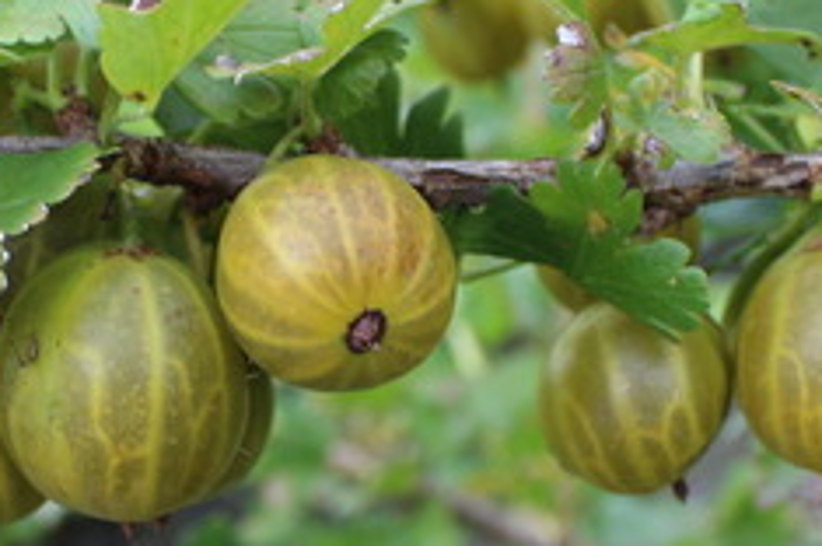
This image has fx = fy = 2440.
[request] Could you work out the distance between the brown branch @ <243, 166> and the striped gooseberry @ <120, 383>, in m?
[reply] roughly 0.024 m
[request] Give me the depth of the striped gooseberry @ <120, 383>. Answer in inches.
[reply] Approximately 7.7 in.
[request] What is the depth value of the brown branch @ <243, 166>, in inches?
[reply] 8.2 in.
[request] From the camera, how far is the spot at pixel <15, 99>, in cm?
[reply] Estimated at 22.0 cm.
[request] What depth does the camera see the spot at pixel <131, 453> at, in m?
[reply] 0.195 m, roughly.
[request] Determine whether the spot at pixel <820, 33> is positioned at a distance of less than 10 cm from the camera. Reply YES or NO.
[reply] NO
